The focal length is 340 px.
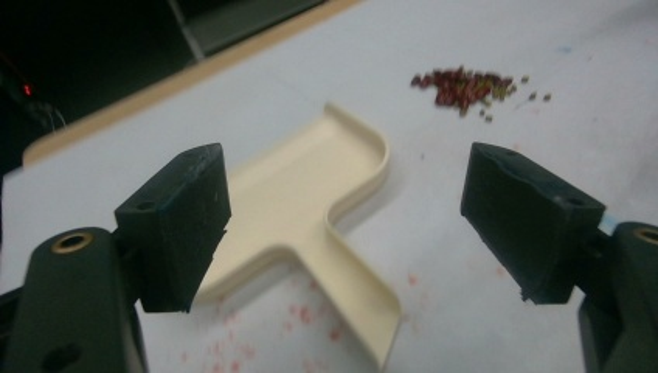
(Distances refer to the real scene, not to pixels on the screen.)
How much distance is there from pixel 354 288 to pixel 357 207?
2.20 inches

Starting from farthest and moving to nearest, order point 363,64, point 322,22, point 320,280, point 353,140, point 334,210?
1. point 322,22
2. point 363,64
3. point 353,140
4. point 334,210
5. point 320,280

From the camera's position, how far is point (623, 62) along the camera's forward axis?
27.1cm

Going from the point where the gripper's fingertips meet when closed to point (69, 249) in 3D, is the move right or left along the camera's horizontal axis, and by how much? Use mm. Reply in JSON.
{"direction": "left", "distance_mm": 56}

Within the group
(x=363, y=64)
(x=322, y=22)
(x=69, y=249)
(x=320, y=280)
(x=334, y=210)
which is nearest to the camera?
(x=69, y=249)

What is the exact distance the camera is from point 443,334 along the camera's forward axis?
6.26 inches

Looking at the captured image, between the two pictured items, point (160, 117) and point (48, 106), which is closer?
point (160, 117)

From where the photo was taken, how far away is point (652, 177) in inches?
7.68

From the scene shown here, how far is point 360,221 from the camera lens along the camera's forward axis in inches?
8.36

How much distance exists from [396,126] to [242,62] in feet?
0.741

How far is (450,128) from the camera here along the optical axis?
0.838 feet

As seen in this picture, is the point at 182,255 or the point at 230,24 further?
the point at 230,24

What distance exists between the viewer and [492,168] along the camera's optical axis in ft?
0.312

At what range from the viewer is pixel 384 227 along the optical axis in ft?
0.676

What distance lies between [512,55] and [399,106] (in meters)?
0.123

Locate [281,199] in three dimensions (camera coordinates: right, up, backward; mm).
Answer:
(-34, -9, -238)

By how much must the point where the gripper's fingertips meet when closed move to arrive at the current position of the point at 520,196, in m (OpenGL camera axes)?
(0.044, -0.007, 0.023)

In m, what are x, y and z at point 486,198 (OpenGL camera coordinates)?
(0.046, -0.003, -0.098)

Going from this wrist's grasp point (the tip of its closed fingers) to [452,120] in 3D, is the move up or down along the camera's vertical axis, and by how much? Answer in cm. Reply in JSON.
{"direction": "up", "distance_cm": 4.7}

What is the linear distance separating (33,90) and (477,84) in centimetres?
188.0

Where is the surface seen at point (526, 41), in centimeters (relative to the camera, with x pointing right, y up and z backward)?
(18.8, 13.9, -31.9)

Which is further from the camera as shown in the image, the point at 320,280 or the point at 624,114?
the point at 624,114

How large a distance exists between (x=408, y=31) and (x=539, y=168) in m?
0.332

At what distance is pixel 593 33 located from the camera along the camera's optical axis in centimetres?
30.6

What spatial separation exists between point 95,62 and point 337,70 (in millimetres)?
1656

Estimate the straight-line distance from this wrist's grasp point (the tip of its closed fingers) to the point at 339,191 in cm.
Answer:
12.5

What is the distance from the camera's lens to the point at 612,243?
0.225 feet
